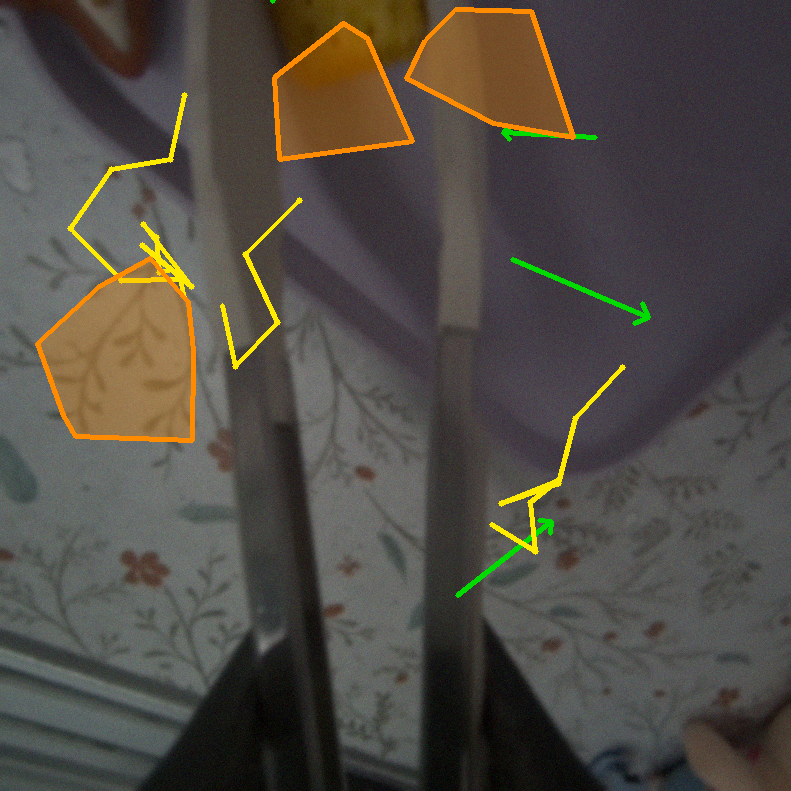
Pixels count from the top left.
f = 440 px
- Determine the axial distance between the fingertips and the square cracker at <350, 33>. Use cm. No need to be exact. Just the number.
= 6
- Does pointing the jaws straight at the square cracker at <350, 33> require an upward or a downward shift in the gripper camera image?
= up
